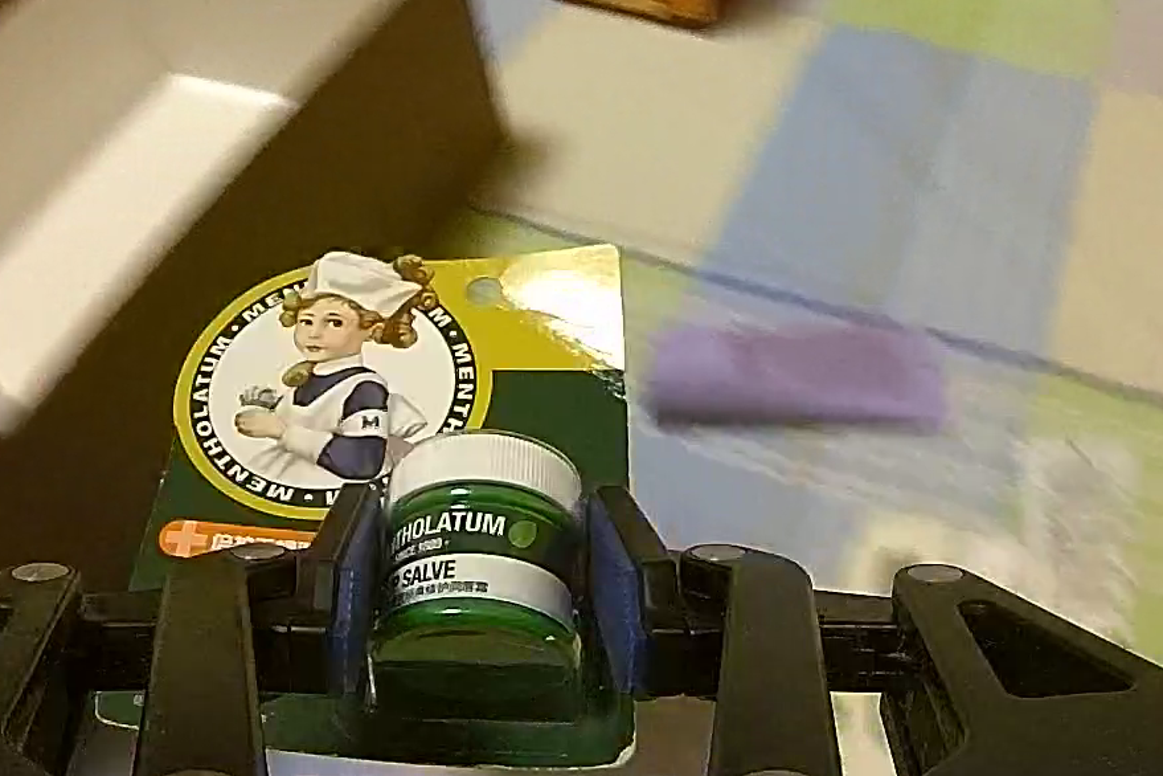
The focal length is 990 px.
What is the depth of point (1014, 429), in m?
0.31
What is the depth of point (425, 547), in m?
0.11
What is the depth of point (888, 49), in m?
0.45
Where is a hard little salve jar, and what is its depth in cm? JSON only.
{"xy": [484, 513], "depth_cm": 11.7}
